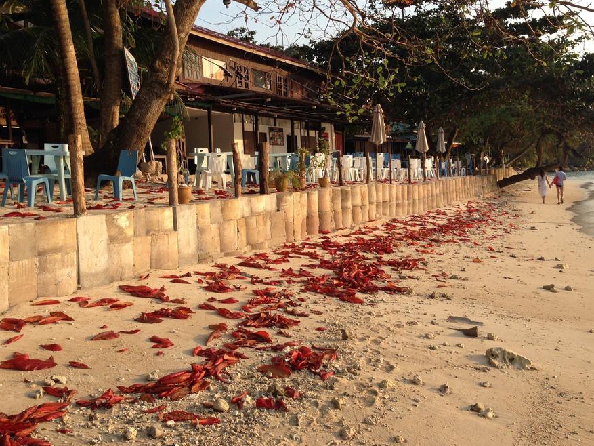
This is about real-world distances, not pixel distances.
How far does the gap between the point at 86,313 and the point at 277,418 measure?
225cm

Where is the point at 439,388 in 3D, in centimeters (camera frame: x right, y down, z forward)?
(91, 106, 342)

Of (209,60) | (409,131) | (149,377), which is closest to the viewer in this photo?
(149,377)

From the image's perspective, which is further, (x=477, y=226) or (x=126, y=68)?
(x=477, y=226)

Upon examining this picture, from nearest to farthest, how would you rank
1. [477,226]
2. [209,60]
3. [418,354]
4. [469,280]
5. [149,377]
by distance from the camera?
[149,377], [418,354], [469,280], [477,226], [209,60]

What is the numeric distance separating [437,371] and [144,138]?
726 cm

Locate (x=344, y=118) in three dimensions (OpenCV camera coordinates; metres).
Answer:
(2.19, -4.84, 24.68)

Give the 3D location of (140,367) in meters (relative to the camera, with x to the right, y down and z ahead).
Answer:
(-1.02, 0.94, 3.50)

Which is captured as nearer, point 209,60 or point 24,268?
point 24,268

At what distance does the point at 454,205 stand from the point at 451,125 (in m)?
7.97

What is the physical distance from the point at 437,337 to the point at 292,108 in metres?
16.1

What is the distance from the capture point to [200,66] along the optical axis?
60.1 feet

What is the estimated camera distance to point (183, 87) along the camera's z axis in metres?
14.1

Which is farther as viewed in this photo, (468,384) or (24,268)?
(24,268)

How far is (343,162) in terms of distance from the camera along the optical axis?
1673 cm

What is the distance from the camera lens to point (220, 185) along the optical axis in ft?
38.8

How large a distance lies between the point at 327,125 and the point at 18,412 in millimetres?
24267

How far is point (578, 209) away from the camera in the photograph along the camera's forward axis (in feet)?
76.5

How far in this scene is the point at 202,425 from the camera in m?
2.80

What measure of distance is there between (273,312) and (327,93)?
413 cm

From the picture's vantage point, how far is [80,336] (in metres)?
3.94

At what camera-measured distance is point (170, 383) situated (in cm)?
321

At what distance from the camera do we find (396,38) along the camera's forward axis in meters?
7.27
